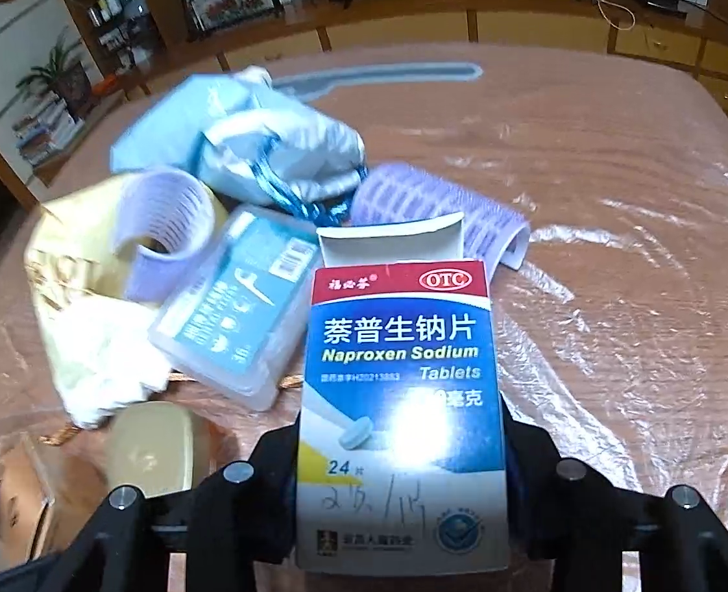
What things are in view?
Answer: A medicine box, a clear plastic case with a blue label, two purple hair rollers, blue and yellow wrappers, a potted plant, books and drawers are in view, along with a table and a black gripper.
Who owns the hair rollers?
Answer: I can't tell from the photo who owns them.
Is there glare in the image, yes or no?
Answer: Yes
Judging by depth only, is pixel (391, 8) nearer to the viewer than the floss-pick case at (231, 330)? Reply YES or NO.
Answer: NO
